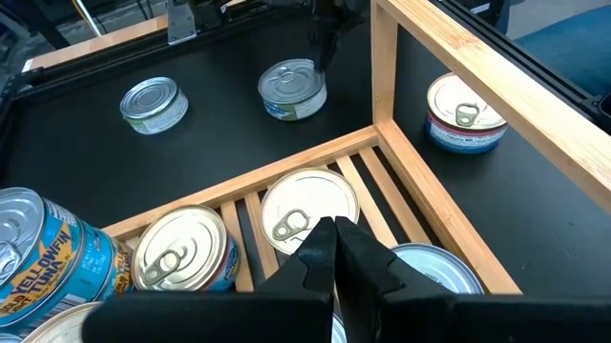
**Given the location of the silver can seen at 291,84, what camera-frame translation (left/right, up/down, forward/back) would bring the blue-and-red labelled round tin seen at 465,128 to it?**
left by 17.0 cm, up by 6.8 cm and forward by 9.3 cm

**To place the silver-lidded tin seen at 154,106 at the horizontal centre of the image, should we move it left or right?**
right

